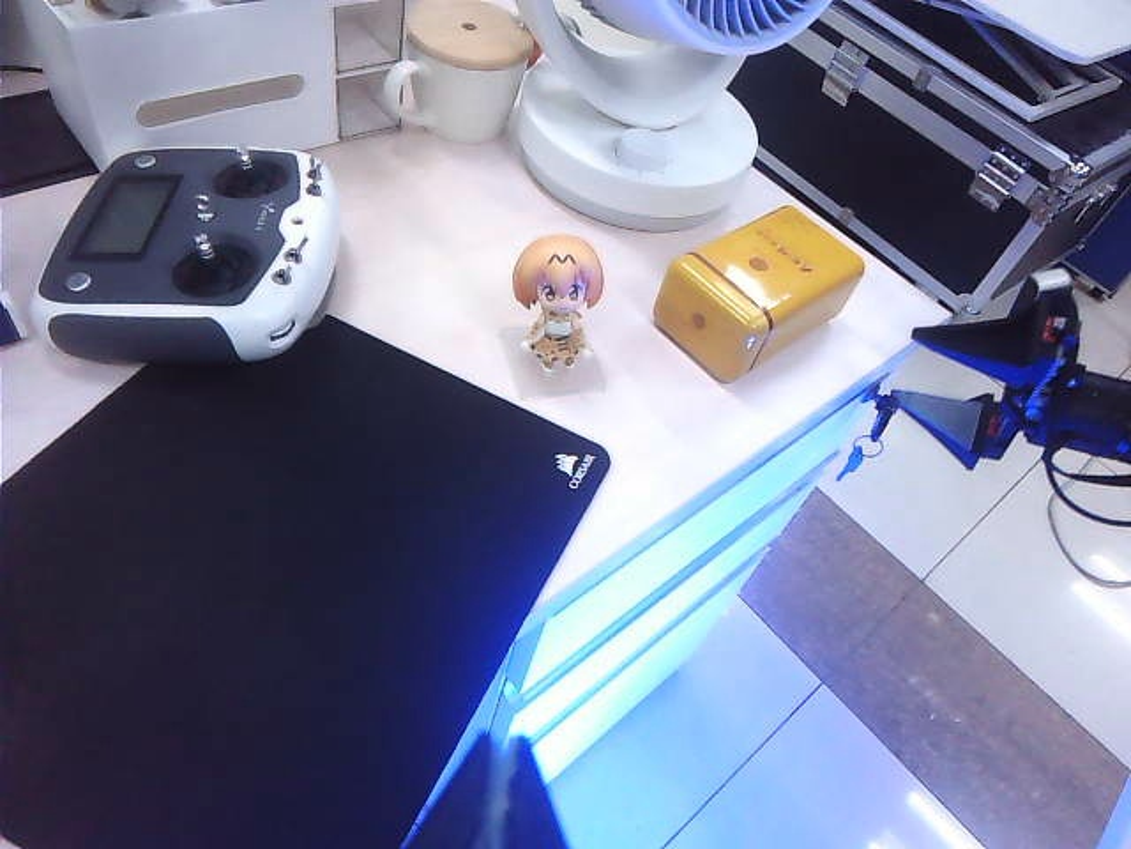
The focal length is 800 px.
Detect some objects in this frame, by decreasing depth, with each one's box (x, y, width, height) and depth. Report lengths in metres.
1. black flight case: [732, 0, 399, 313], 1.608 m
2. white mug: [382, 44, 145, 99], 0.656 m
3. white fan: [514, 0, 317, 230], 0.640 m
4. black mouse pad: [0, 90, 97, 106], 0.582 m
5. white storage box: [21, 0, 317, 168], 0.569 m
6. yellow metal tin box: [654, 207, 210, 175], 0.533 m
7. anime figurine: [512, 235, 92, 136], 0.471 m
8. black mouse pad: [0, 318, 608, 531], 0.402 m

